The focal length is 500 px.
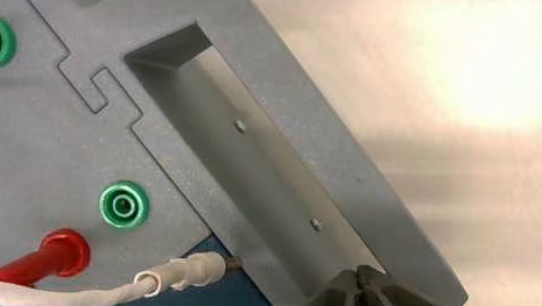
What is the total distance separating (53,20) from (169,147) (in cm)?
4.5

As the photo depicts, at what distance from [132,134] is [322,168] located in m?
0.052

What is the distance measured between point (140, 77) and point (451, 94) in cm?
12.9

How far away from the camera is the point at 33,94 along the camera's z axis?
0.475ft

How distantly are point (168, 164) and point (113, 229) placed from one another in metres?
0.025

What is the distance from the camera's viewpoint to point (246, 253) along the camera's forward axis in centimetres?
13.9

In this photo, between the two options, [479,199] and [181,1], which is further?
[479,199]

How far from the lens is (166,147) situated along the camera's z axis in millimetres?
139

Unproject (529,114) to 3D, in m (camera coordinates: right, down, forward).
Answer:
(0.110, -0.017, 0.202)

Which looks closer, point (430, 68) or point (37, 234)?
point (37, 234)

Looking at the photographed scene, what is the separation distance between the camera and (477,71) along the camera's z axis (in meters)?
0.204

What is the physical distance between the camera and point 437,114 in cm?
20.8

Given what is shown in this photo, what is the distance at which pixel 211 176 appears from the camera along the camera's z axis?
0.139m

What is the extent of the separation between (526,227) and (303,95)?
5.34 inches

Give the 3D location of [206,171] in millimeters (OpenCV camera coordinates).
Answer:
(-17, 5, 139)

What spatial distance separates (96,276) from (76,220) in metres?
0.017

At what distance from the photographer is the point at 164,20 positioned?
0.451 feet

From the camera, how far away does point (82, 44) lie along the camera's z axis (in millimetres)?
141

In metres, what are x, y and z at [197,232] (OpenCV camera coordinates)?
(-0.020, 0.022, 0.140)

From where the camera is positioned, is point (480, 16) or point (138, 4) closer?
point (138, 4)

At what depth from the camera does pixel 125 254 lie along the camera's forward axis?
145 millimetres
